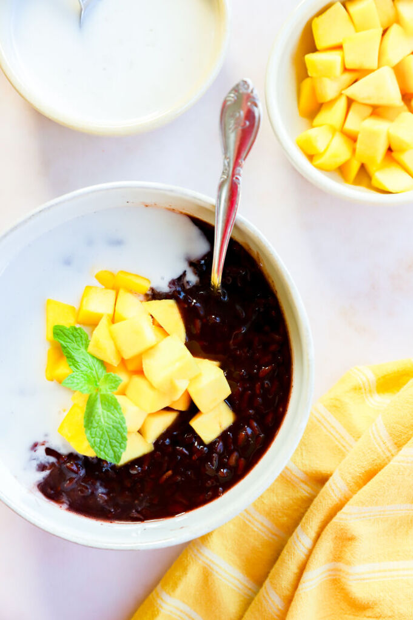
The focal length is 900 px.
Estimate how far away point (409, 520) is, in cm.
47.9
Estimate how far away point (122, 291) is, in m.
0.459
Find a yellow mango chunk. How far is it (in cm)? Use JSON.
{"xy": [376, 88], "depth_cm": 46.6}
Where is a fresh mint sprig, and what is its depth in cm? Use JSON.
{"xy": [98, 391], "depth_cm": 44.5}
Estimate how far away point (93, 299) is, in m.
0.456
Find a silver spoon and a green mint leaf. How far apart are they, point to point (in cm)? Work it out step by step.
Silver spoon: pixel (235, 157), depth ≈ 41.8 cm
Green mint leaf: pixel (105, 426), depth ≈ 43.9 cm
Difference in the image plane ≈ 14.2 cm
Depth difference = 43.9 - 41.8 = 2.1 cm
Straight-line distance = √(difference in the image plane² + depth difference²) = √(14.2² + 2.1²) = 14.4 cm
